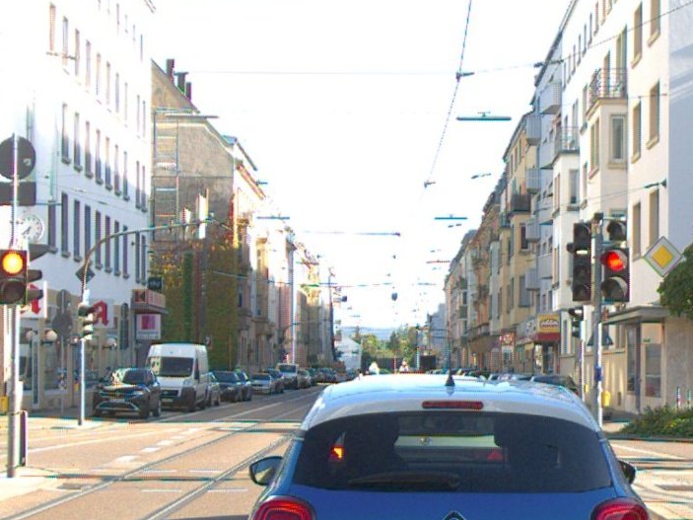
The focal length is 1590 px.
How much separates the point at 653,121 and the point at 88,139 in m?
22.5

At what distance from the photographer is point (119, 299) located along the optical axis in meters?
68.0

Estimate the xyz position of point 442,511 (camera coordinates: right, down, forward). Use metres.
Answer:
(0.35, 0.88, 5.81)

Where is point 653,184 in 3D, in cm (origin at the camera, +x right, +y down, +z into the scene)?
(990, -234, 5113)

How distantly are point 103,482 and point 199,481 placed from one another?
4.35ft

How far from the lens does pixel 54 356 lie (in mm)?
57732

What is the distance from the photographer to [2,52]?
161ft

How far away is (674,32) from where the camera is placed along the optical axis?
159 ft

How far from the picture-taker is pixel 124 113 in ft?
228

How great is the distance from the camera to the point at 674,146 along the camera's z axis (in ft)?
158

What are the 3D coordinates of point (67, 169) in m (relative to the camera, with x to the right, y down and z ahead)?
(-9.89, -3.03, 57.70)

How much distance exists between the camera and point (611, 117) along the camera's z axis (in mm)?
56916

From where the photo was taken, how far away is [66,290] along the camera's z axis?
164 feet

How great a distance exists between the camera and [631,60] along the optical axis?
56410 mm

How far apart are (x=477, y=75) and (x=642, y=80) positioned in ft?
105
